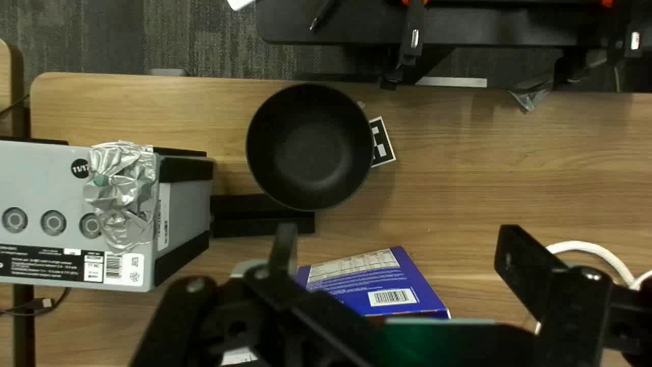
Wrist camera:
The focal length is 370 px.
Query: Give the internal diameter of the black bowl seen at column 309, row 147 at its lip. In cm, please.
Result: 16.1 cm
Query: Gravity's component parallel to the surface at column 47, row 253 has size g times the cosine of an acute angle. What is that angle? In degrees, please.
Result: 89 deg
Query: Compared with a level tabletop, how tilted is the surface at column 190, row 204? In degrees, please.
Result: 89 deg
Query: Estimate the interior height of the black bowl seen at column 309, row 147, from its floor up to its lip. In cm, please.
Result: 5.6 cm
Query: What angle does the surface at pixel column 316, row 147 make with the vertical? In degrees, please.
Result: 87 deg
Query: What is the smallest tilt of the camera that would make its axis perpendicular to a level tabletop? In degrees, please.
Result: 3 deg
